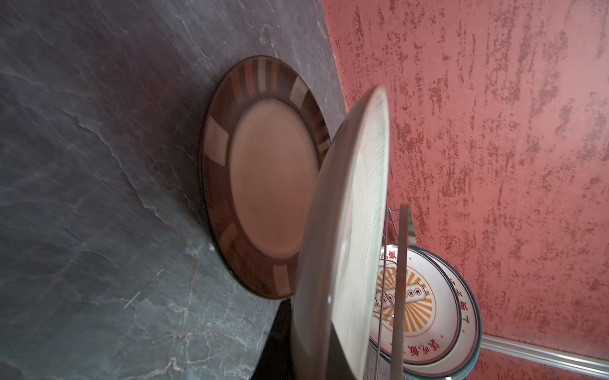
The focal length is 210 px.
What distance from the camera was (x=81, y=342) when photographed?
10.6 centimetres

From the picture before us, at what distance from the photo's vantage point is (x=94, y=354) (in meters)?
0.110

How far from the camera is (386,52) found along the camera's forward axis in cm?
40.2

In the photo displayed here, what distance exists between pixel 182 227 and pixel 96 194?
0.050 m

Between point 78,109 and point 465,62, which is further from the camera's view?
point 465,62

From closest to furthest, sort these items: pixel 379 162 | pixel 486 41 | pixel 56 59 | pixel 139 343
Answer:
1. pixel 56 59
2. pixel 139 343
3. pixel 379 162
4. pixel 486 41

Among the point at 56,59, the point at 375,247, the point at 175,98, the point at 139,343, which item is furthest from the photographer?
the point at 375,247

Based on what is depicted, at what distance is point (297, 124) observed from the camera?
25.8 centimetres

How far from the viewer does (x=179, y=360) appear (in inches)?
5.70

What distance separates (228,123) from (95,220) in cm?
9.5

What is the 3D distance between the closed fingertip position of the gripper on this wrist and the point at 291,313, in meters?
0.019

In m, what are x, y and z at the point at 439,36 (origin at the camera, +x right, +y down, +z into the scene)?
(0.232, -0.240, 0.360)

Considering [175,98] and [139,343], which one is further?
[175,98]

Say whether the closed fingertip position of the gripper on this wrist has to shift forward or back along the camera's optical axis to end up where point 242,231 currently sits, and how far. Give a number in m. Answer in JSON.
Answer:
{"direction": "forward", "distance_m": 0.082}

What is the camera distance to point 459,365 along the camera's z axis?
32.1cm

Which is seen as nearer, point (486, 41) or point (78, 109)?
point (78, 109)

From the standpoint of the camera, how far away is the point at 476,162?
0.445 m

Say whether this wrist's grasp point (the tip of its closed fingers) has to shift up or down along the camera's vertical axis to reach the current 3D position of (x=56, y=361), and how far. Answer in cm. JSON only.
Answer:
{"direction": "down", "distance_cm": 2.4}

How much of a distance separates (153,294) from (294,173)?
16.5cm

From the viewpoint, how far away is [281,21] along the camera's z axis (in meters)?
0.267

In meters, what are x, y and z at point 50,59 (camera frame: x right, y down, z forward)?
(-0.120, -0.058, 0.102)

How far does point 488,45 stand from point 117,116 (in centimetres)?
49.2

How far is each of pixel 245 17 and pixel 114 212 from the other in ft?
0.652

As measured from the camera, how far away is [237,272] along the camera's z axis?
15.6 cm

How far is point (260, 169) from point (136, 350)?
0.468 ft

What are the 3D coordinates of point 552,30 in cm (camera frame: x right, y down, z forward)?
(35.9, -21.3, 30.7)

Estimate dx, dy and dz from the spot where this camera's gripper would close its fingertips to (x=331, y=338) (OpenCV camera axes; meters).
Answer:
(0.010, -0.007, -0.028)
